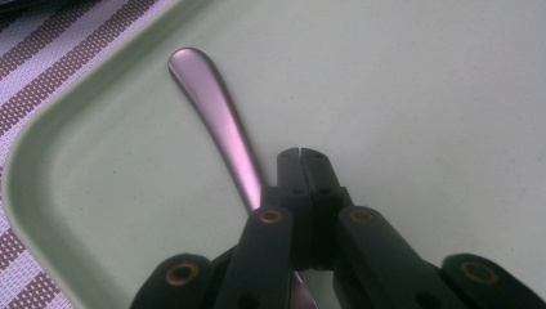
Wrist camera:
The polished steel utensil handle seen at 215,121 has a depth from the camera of 12 cm.
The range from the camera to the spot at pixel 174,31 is 13 cm.
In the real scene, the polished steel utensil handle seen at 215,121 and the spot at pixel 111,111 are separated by 5 cm, point to point.
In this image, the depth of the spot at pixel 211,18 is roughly 13 cm.
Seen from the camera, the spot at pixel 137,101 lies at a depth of 12 cm.
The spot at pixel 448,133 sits 12 cm from the camera.
